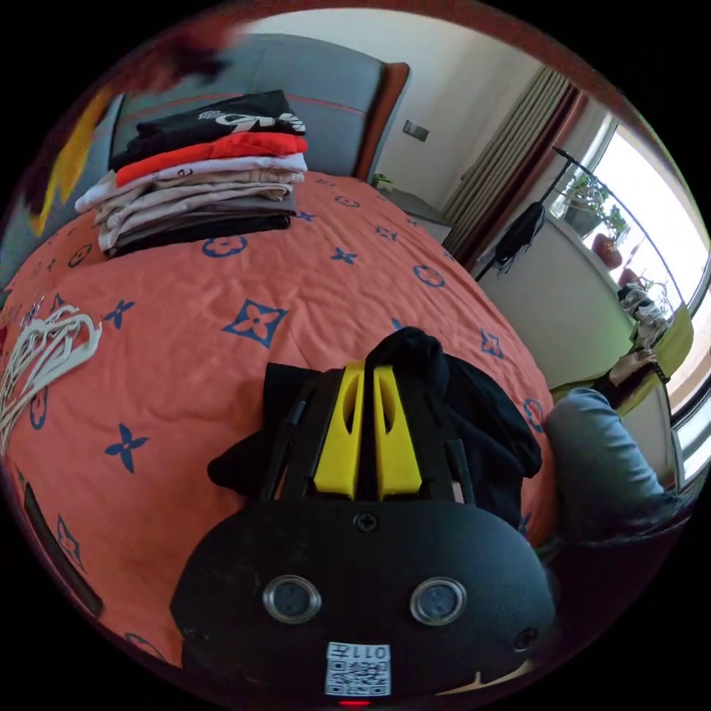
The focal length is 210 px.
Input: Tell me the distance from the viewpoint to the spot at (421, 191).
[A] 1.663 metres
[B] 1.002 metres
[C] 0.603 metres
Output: [B] 1.002 metres
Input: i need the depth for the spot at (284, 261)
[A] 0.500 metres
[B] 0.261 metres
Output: [B] 0.261 metres
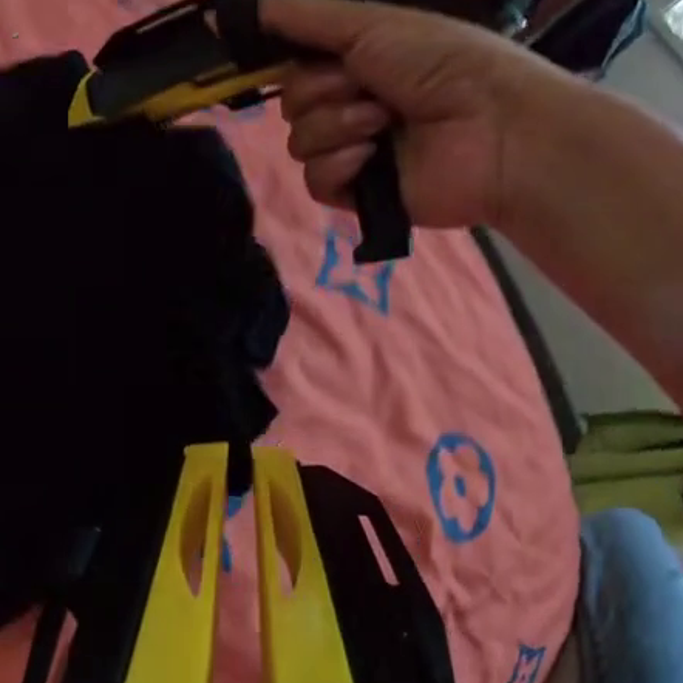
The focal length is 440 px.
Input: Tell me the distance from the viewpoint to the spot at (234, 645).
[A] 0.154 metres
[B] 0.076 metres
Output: [A] 0.154 metres
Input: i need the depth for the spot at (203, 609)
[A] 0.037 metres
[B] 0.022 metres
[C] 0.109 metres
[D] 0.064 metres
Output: [D] 0.064 metres
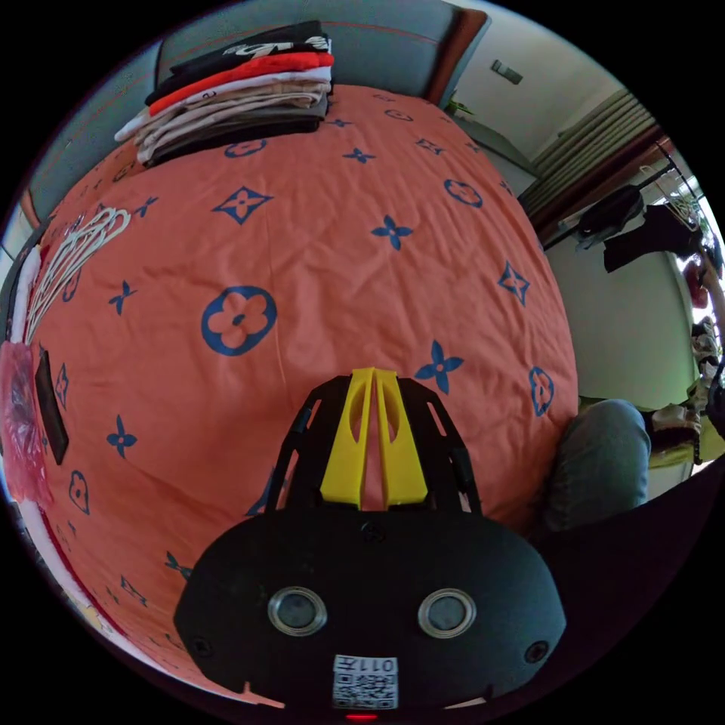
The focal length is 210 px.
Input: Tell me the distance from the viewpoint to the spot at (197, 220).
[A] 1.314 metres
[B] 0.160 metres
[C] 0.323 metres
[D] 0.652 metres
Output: [B] 0.160 metres
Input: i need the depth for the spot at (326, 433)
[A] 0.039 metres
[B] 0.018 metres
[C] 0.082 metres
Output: [C] 0.082 metres
